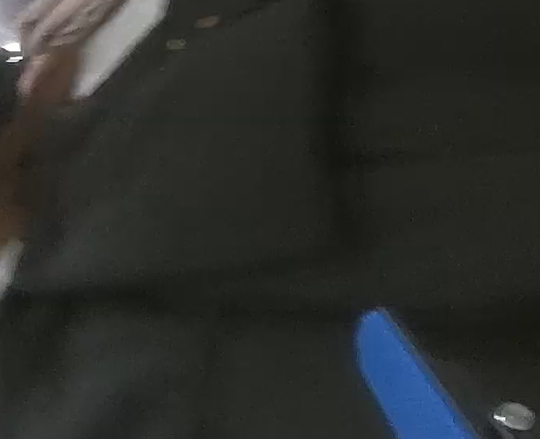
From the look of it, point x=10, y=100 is 65.6 cm from the camera.
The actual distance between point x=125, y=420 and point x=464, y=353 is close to 24.3 cm.
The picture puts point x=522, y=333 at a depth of 20.4 cm.
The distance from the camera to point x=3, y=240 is 62.7 cm.
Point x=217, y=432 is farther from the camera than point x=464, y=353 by 6.6 cm.
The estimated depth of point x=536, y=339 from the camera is 19.8 cm.
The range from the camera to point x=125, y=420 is 33.5 cm.
